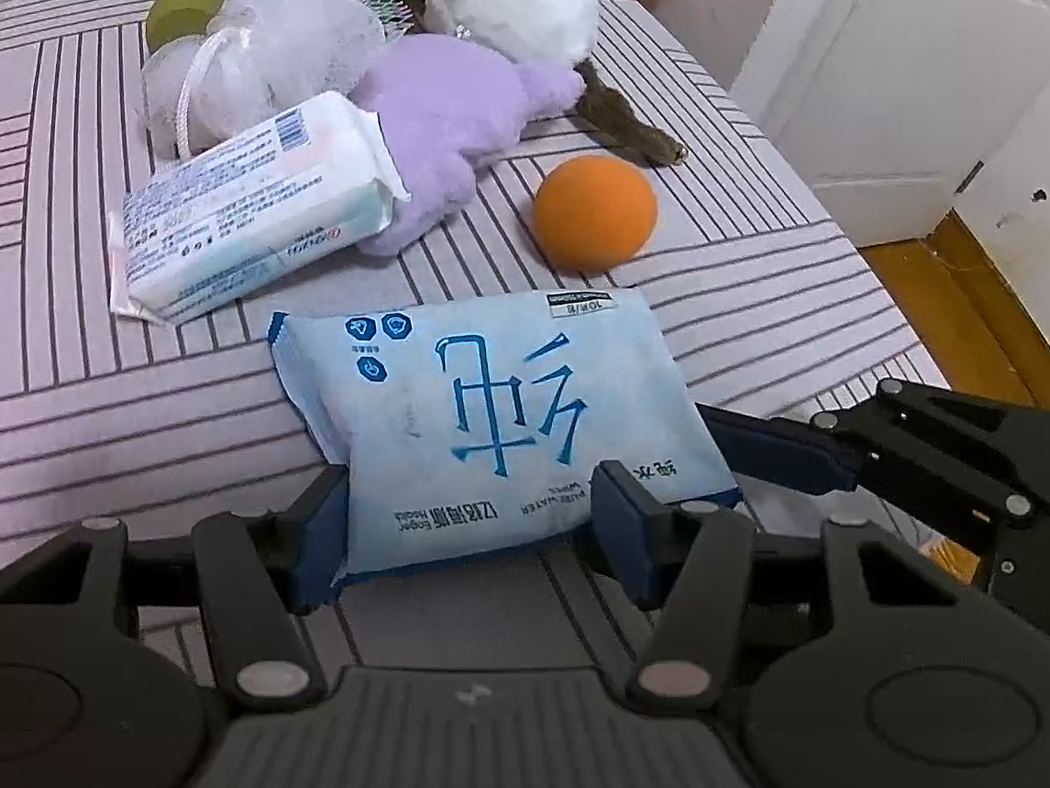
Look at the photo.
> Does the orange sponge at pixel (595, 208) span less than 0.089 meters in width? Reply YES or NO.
YES
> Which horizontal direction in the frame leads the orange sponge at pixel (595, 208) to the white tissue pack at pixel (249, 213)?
left
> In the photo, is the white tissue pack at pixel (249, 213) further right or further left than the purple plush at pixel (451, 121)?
left
